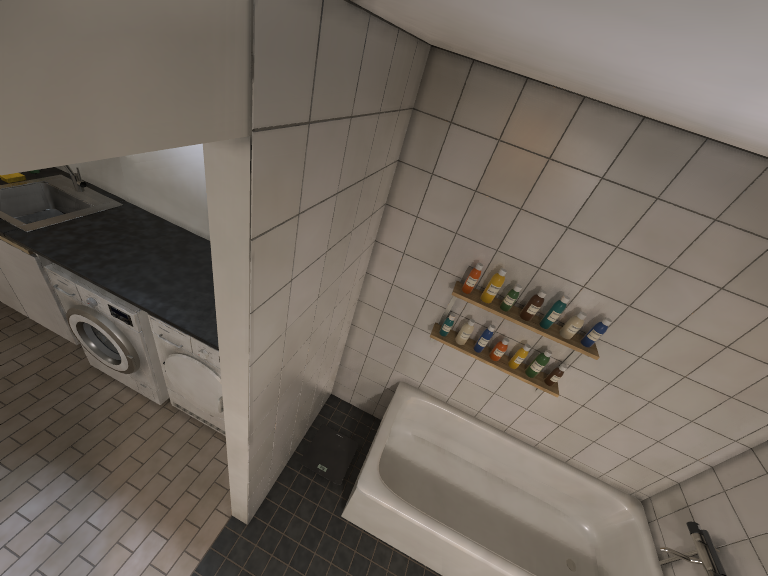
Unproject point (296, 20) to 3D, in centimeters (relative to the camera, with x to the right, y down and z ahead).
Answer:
(-13.8, -42.1, 49.1)

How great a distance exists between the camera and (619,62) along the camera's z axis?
0.317m

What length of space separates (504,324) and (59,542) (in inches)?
94.19

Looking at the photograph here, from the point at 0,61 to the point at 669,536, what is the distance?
2718 millimetres

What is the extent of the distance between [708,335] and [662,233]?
20.20 inches

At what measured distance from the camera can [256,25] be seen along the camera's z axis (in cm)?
42.9

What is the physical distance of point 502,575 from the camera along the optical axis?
146.0 cm

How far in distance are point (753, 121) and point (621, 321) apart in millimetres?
1205

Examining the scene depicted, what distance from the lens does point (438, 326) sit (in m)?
1.720

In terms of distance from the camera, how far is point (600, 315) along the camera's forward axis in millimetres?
1405

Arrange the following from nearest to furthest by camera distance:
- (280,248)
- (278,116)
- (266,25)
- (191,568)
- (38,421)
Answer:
(266,25) < (278,116) < (280,248) < (191,568) < (38,421)

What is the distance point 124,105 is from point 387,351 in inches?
70.89

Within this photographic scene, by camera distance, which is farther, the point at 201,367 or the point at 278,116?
the point at 201,367

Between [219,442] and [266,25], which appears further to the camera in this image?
[219,442]

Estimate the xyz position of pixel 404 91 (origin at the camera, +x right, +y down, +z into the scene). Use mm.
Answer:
(71, -683, 1084)

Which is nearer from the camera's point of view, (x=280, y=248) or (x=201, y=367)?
(x=280, y=248)

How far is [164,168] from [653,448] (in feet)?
10.408

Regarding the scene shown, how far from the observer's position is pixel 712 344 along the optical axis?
130.1cm

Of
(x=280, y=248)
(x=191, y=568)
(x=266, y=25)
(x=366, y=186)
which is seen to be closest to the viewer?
(x=266, y=25)

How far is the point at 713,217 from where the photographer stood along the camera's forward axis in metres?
1.094

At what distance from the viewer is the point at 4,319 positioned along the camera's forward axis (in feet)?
7.313

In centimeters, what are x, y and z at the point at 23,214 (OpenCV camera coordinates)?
(-234.8, -47.9, 203.1)

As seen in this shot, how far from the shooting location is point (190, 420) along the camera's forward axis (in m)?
2.041
